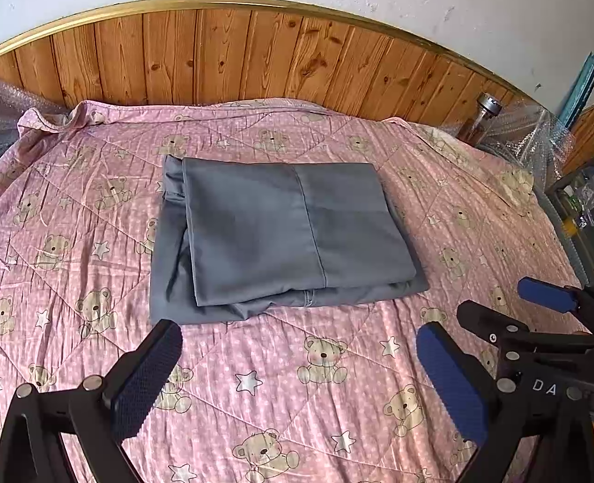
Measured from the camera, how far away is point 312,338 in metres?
0.312

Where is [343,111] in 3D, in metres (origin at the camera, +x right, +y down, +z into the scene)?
(0.103, -0.288, 0.578)

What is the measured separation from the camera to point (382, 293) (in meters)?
0.337

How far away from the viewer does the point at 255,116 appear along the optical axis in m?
0.493

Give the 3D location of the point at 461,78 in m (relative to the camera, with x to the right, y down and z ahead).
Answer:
(0.404, -0.399, 0.530)

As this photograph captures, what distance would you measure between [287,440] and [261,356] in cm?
9.8

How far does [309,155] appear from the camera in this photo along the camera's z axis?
1.547 ft

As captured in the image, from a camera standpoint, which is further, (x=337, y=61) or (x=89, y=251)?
(x=337, y=61)

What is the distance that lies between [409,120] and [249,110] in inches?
16.05

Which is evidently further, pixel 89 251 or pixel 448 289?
pixel 448 289

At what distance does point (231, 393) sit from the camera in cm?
26.0

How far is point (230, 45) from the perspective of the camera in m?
0.394

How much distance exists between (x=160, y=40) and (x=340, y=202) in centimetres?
40.0

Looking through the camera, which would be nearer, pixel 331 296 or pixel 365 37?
pixel 331 296

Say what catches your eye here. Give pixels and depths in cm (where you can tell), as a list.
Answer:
- wooden headboard (221,58): 41.2 cm
- glass bottle (478,121)
- pink bear-print quilt (323,388): 28.2 cm

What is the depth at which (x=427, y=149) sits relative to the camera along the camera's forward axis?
1.918ft

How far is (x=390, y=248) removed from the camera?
341 millimetres

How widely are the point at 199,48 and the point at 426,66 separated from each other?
47.3 centimetres
